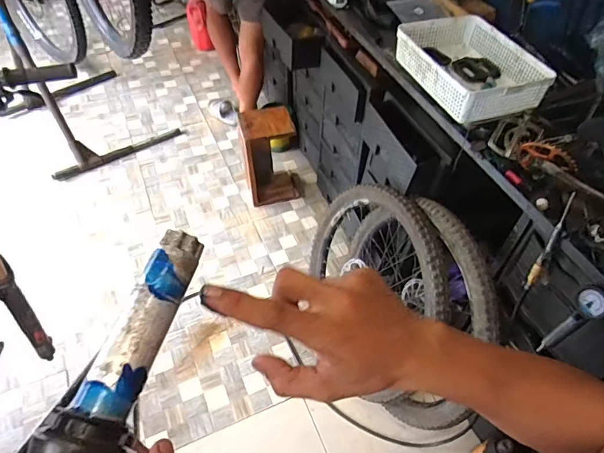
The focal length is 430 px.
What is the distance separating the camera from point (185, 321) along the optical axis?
1631 millimetres

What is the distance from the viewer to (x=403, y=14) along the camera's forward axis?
1.377m

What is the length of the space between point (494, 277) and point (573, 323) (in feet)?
0.980

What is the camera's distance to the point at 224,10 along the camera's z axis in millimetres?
1834

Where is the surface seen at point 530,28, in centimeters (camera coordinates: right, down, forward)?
(68.0, -59.1, 122.9)

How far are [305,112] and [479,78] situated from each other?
1.122 meters

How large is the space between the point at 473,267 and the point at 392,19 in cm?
86.2

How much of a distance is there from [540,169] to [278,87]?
5.667ft

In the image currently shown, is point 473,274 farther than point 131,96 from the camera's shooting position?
No

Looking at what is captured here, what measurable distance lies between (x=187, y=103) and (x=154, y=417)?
1.736m

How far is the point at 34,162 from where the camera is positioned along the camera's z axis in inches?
83.84

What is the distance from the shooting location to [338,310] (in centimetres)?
30.7

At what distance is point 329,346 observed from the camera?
30.4 centimetres

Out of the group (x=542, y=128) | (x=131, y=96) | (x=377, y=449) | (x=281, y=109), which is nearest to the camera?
(x=542, y=128)

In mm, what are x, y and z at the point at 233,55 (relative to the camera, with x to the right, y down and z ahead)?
(-333, -847, 2165)

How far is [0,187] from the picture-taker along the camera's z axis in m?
1.971

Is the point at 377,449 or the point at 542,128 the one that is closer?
the point at 542,128

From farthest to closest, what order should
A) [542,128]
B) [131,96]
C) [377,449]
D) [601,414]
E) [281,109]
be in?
[131,96], [281,109], [377,449], [542,128], [601,414]

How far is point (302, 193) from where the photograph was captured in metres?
2.080

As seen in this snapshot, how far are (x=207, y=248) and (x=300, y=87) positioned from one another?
2.854ft

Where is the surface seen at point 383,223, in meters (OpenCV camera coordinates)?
(0.269, -0.010, 1.394)

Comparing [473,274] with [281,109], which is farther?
[281,109]

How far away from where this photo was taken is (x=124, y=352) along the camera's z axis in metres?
0.247
